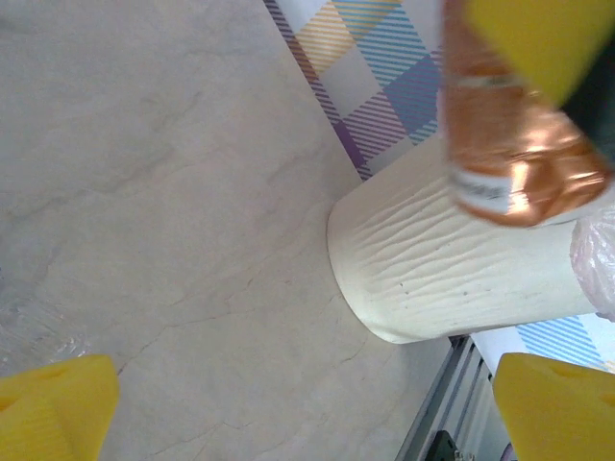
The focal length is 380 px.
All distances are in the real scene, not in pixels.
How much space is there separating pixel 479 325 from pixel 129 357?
1.092 feet

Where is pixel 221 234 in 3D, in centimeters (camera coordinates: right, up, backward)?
(-7.7, -0.3, -36.2)

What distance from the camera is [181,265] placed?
1.044ft

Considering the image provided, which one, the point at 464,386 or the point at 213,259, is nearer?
the point at 213,259

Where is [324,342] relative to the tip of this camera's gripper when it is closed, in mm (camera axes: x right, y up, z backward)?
(23, -82, -306)

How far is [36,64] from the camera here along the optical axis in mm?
299

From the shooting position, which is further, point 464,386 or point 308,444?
point 464,386

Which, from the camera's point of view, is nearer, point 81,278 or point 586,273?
point 81,278

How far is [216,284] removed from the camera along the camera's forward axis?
336 mm

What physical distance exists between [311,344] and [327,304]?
5.5 cm

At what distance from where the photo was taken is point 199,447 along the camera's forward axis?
270 mm

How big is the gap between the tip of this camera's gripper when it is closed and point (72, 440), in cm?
5.1

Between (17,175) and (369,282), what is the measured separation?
13.02 inches

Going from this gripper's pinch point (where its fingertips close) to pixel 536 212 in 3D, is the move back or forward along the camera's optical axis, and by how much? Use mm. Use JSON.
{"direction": "forward", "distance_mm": 35}

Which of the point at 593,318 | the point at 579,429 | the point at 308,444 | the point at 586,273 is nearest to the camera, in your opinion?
the point at 579,429

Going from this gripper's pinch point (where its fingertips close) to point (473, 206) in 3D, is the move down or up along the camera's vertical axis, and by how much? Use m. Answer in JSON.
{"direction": "up", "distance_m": 0.044}

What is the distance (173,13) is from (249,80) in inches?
4.51

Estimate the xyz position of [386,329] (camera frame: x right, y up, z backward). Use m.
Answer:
(0.101, -0.117, -0.448)

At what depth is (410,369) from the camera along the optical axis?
19.21 inches

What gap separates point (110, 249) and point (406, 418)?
1.231 feet

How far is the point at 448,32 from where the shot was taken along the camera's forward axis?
115 millimetres

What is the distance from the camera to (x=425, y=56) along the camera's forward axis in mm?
568

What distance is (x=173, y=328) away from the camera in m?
0.29

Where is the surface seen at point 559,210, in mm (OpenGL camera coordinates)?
(86, 7, -125)

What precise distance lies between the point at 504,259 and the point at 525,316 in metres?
0.08

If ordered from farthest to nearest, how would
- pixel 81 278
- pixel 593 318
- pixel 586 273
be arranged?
pixel 593 318 → pixel 586 273 → pixel 81 278

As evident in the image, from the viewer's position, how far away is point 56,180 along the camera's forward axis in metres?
0.28
